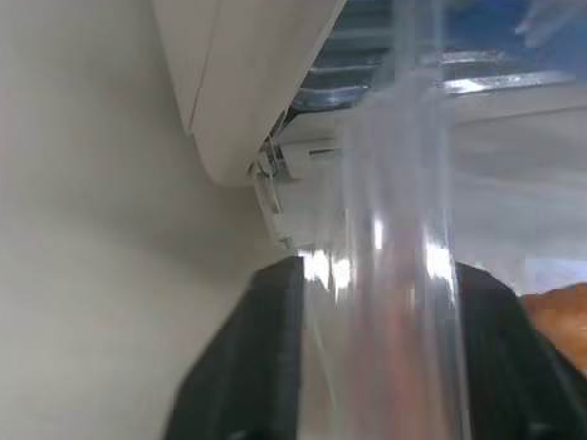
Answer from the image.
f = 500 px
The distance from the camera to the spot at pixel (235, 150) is 144 mm.
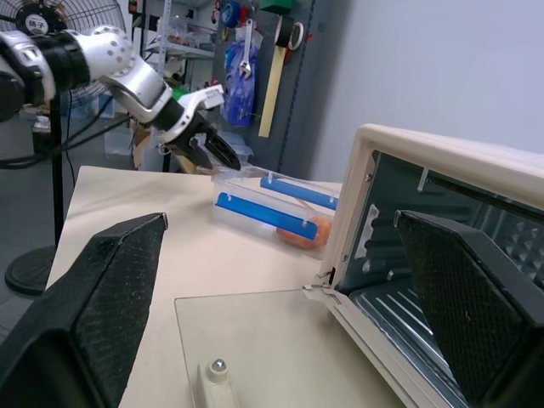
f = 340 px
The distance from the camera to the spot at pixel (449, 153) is 214 mm.
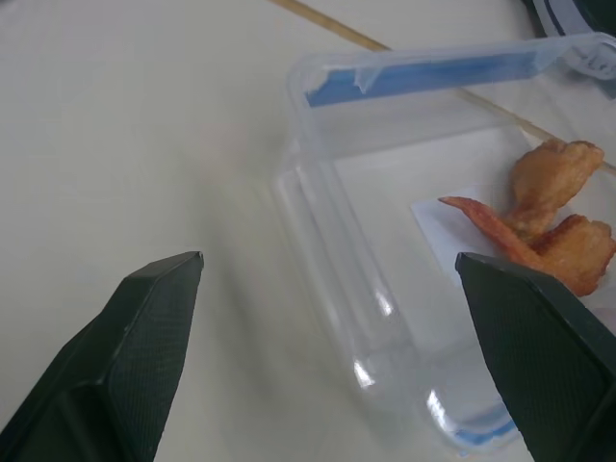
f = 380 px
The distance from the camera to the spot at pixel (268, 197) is 175 mm.
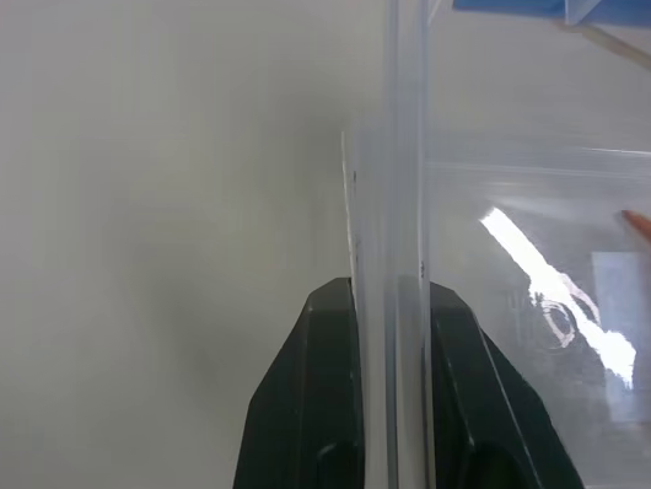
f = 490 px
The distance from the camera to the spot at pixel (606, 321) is 129 mm.
